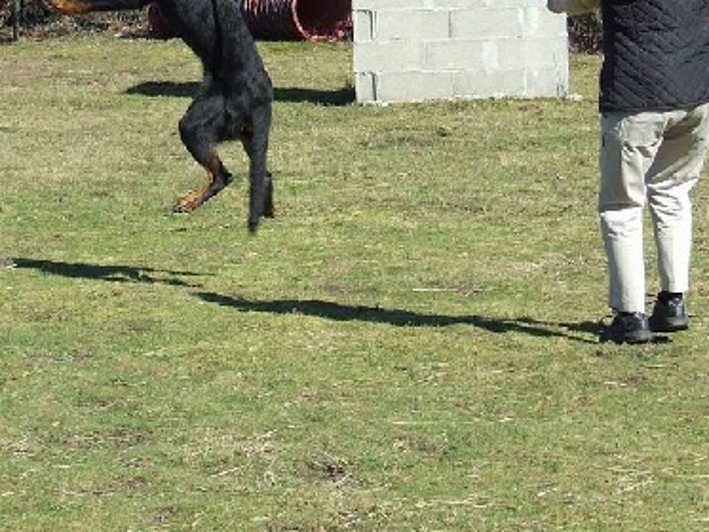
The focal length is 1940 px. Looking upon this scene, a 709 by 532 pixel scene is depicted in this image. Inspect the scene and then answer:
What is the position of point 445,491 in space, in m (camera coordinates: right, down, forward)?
(0.28, 0.68, 5.93)

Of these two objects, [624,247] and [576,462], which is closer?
[576,462]

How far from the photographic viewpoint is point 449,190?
1228 cm

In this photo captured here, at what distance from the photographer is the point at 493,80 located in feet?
55.6

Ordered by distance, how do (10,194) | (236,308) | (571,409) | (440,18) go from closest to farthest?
(571,409) → (236,308) → (10,194) → (440,18)

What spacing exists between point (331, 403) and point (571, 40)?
15.5 m

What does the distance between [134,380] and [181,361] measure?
354 mm

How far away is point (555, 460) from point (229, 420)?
48.4 inches

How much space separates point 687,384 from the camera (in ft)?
23.8

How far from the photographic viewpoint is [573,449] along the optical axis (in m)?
6.38

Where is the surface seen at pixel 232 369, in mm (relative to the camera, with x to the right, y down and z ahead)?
(-479, 408, 7646)

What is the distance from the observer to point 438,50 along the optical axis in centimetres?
1682

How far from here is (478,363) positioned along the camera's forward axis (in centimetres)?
766

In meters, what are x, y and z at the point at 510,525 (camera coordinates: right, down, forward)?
(0.44, 0.74, 5.56)

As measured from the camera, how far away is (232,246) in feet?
34.8

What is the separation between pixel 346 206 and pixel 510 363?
14.0 feet

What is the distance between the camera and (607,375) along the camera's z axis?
7.43 meters

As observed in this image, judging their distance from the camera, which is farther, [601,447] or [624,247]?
[624,247]

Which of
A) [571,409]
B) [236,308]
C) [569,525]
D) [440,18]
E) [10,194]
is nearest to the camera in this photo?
[569,525]

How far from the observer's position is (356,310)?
8.78m

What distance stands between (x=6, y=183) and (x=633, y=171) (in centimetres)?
628

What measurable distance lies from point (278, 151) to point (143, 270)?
4613 millimetres

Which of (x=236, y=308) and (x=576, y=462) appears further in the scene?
(x=236, y=308)
